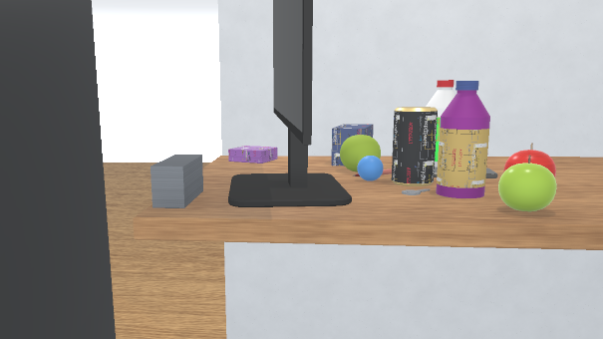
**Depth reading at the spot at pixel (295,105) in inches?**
22.9 in

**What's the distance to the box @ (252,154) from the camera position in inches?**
43.8 in

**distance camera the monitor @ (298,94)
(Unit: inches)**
21.5 in

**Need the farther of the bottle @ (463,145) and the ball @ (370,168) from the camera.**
The ball

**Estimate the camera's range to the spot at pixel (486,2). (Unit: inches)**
49.0 in

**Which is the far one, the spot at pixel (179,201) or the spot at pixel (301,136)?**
The spot at pixel (179,201)

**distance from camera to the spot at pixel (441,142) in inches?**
31.0 in

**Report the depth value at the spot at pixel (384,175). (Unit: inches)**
37.8 in

